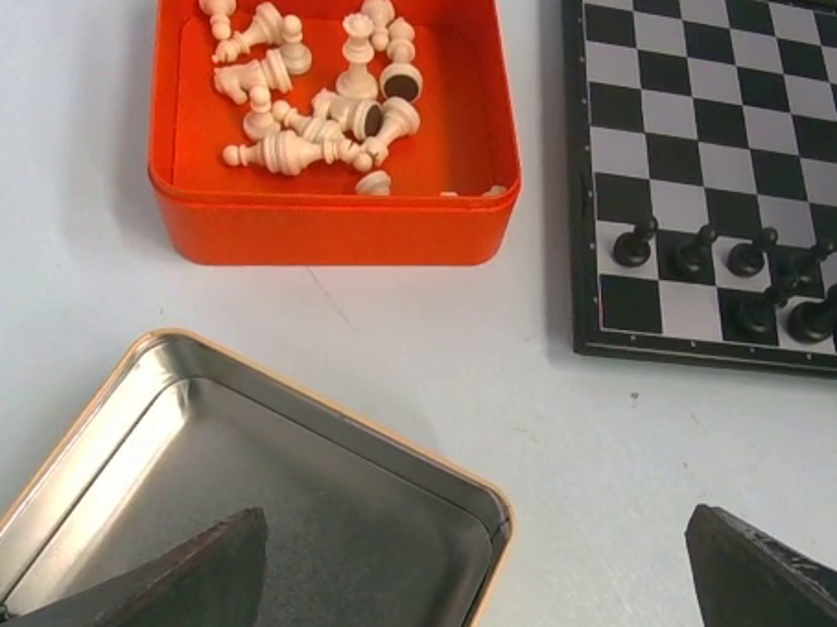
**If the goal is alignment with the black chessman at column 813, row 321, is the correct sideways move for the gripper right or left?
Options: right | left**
right

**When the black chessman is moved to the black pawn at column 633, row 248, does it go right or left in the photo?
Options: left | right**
left

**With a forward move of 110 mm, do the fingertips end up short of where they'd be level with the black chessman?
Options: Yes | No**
Yes

